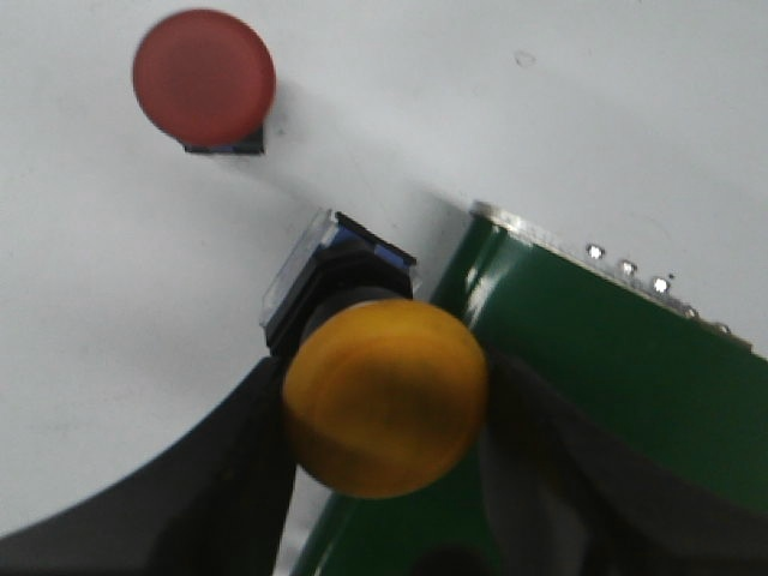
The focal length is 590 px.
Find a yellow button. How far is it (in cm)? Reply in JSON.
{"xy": [385, 390], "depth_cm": 10.5}
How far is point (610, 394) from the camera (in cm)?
20.4
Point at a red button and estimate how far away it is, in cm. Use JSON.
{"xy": [204, 69], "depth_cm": 16.4}
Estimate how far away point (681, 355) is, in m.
0.207
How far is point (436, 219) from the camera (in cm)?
25.8
